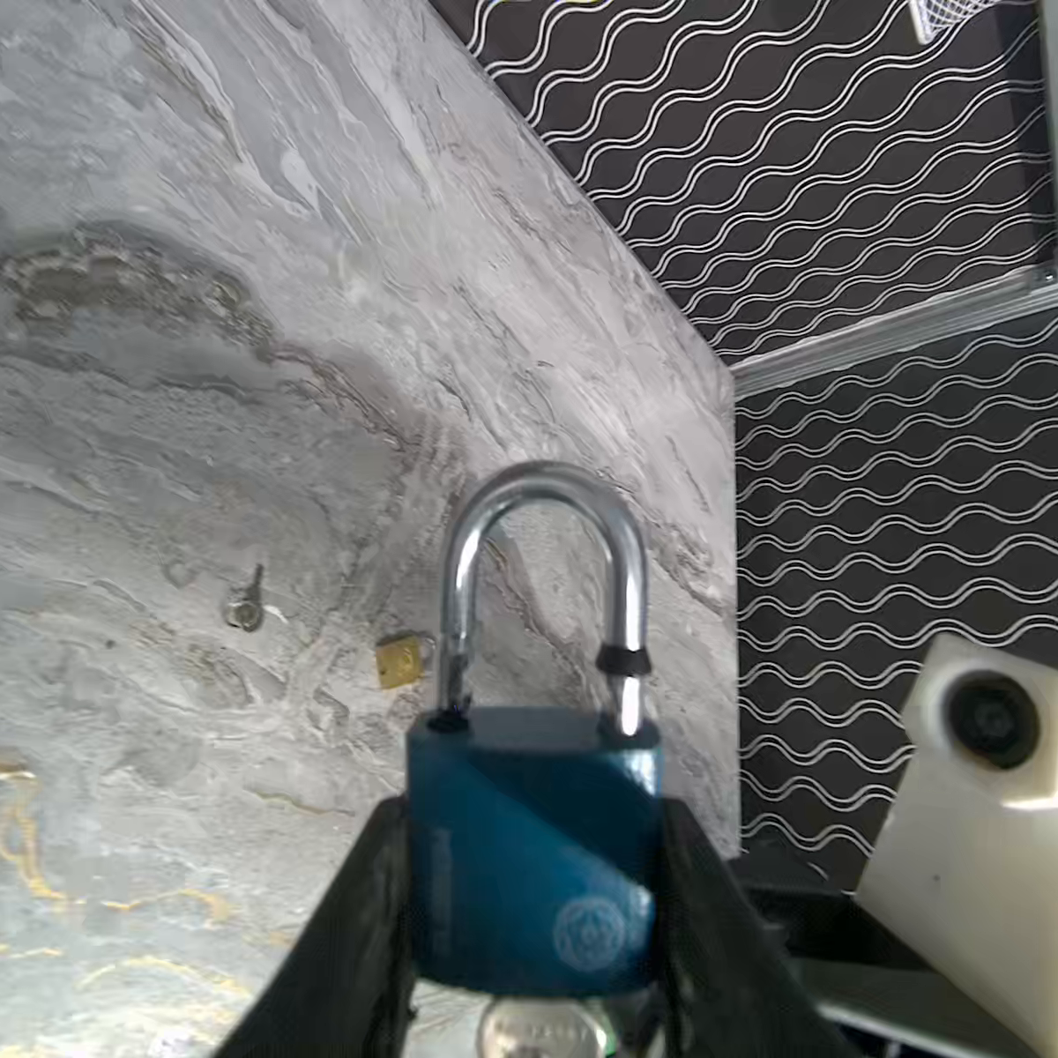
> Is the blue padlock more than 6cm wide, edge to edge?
no
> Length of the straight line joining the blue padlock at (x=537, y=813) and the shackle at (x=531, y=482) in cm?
4.4cm
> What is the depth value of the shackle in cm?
9.0cm
